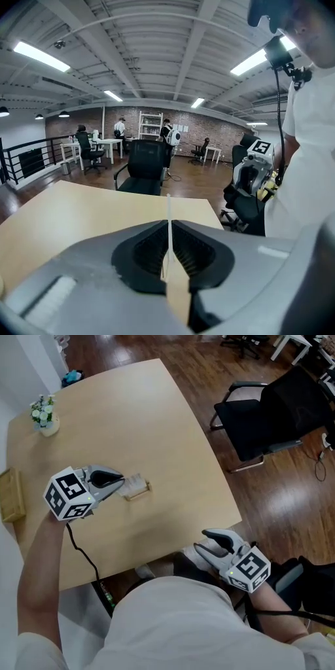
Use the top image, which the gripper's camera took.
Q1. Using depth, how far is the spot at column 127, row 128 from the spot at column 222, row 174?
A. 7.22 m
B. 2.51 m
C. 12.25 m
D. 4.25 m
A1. D. 4.25 m

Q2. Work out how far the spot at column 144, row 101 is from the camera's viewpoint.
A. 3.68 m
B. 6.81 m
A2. A. 3.68 m

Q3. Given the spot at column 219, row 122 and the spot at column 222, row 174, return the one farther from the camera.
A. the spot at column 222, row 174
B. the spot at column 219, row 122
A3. B. the spot at column 219, row 122

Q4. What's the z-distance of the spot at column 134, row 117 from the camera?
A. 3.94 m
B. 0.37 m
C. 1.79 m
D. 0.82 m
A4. A. 3.94 m

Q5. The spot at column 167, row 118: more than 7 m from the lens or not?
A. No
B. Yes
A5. A. No

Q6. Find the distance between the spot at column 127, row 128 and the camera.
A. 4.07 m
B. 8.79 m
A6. A. 4.07 m

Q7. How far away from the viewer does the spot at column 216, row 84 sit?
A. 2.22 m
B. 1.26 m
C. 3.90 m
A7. A. 2.22 m

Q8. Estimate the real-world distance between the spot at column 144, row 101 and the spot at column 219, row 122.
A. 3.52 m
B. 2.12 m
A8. A. 3.52 m

